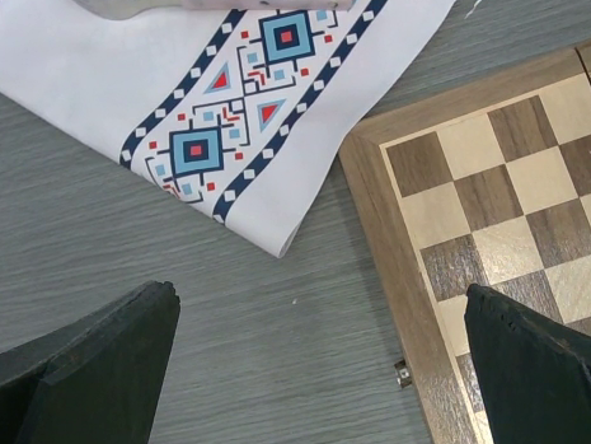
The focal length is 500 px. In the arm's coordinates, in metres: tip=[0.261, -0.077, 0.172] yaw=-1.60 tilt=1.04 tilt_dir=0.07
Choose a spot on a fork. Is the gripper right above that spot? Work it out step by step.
Fork: at (115, 8)
Spot straight below the gripper: (366, 301)
Error right in the image ≈ -0.168 m
Error up in the image ≈ 0.199 m
Image right, in the arm's axes = (cos(yaw), sin(yaw)) = (cos(-1.60), sin(-1.60)) = (-0.029, -1.000)
Image up, in the arm's axes = (-sin(yaw), cos(yaw)) = (1.000, -0.029)
Move = error right · image right + error up · image up = -0.168 · (-0.029, -1.000) + 0.199 · (1.000, -0.029) = (0.204, 0.162) m
New position = tip + move = (0.261, -0.077) + (0.204, 0.162) = (0.465, 0.085) m
Distance to move = √(0.204² + 0.162²) = 0.260 m
Lined up (within 0.02 m)? 0.260 ≥ 0.02, so no
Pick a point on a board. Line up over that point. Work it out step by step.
Board: at (566, 182)
Spot straight below the gripper: (366, 301)
Error right in the image ≈ 0.110 m
Error up in the image ≈ 0.062 m
Image right, in the arm's axes = (cos(yaw), sin(yaw)) = (cos(-1.60), sin(-1.60)) = (-0.029, -1.000)
Image up, in the arm's axes = (-sin(yaw), cos(yaw)) = (1.000, -0.029)
Move = error right · image right + error up · image up = 0.110 · (-0.029, -1.000) + 0.062 · (1.000, -0.029) = (0.059, -0.112) m
New position = tip + move = (0.261, -0.077) + (0.059, -0.112) = (0.320, -0.189) m
Distance to move = √(0.059² + (-0.112)²) = 0.127 m
Already lined up (within 0.02 m)? 0.127 ≥ 0.02, so no
